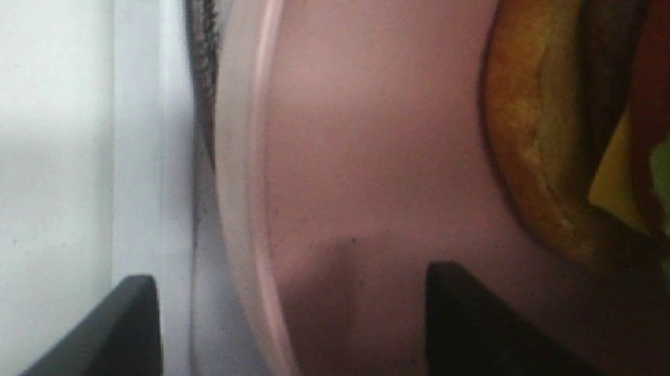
* **the pink plate at (381, 109) axial distance ahead of gripper:** 2.2 inches
* **the burger at (599, 82) fingertip range:** 4.0 inches
* **vertical aim offset for the pink plate at (381, 109), gripper frame:** 0.7 inches up
* **the pink plate at (381, 109) offset from gripper (L/R):** 1.0 inches to the right
